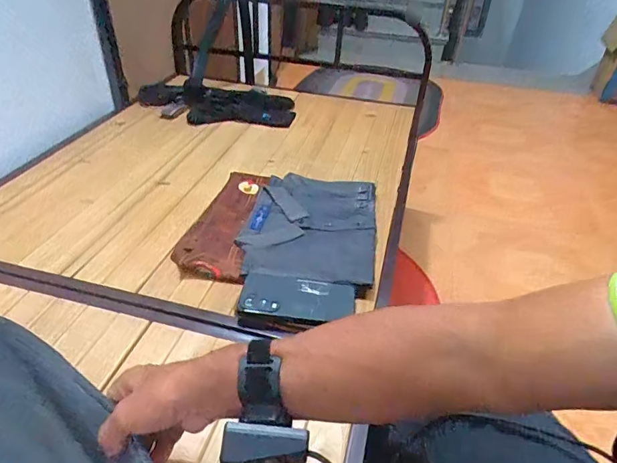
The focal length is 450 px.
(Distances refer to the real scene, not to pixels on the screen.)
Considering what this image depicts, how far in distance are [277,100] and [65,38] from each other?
520mm

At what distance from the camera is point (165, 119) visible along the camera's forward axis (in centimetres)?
113.7

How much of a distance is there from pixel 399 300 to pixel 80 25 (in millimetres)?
1092

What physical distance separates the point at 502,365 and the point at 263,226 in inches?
20.42

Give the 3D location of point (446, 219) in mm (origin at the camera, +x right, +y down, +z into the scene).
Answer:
(444, -38, 1436)

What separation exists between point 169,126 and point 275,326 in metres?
0.703

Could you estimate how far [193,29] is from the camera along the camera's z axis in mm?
1322

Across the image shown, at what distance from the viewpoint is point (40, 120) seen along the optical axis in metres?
1.101

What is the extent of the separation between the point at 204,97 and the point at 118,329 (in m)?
0.756

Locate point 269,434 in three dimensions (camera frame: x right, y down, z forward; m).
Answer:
(-0.032, 0.164, 0.361)

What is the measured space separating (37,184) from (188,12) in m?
0.716

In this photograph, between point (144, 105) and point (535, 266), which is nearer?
point (144, 105)

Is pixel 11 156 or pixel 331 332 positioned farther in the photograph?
pixel 11 156

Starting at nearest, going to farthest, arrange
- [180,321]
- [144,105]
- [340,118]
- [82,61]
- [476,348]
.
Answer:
[476,348]
[180,321]
[82,61]
[144,105]
[340,118]

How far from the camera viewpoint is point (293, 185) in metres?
0.881

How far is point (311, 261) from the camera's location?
2.306 feet

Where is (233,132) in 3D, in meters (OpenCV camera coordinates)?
(-0.185, -0.244, 1.095)

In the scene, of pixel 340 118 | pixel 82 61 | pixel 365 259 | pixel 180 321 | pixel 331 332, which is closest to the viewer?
pixel 331 332

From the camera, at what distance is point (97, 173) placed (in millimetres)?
958

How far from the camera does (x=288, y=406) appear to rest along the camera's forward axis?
14.85 inches

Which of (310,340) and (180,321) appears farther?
(180,321)

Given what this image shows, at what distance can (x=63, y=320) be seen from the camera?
632mm

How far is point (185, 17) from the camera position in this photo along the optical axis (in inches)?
51.17
